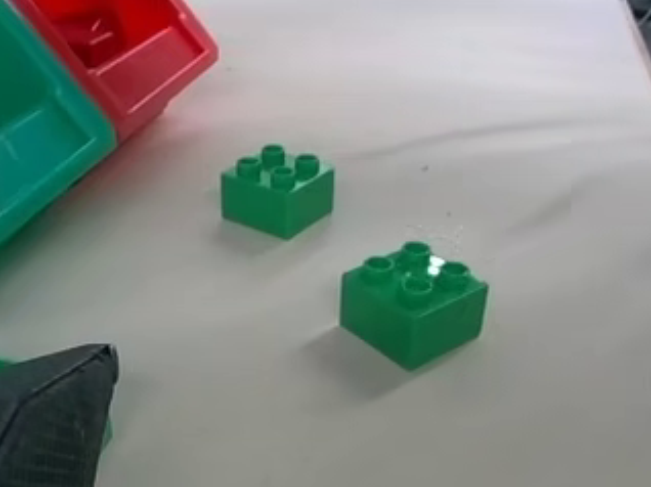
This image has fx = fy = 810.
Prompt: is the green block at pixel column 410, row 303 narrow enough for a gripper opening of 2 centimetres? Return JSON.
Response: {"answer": false}

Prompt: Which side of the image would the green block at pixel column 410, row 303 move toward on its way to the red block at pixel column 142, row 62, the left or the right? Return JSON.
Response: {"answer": "left"}

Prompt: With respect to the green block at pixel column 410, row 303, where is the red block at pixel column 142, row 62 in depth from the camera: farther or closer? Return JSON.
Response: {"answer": "farther"}

